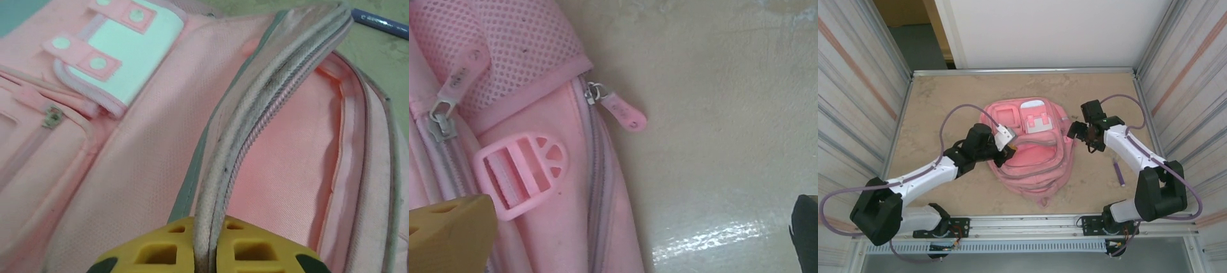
Q: how far are the fingertips from the pink plastic buckle @ (x=523, y=170) in inches? A rough figure will do. Tell me briefly. -> Something like 3 inches.
